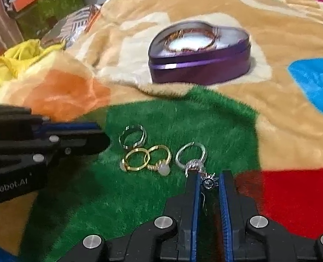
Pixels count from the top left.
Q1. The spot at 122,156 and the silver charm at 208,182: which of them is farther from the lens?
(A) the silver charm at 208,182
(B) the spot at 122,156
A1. (B) the spot at 122,156

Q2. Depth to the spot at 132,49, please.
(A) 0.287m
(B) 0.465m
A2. (A) 0.287m

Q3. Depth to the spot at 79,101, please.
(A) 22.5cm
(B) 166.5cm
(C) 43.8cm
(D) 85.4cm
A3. (A) 22.5cm

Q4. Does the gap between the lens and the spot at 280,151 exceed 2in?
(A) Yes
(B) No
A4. (A) Yes

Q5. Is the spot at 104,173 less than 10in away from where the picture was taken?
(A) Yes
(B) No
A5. (A) Yes

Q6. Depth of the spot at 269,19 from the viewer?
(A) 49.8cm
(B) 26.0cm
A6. (B) 26.0cm

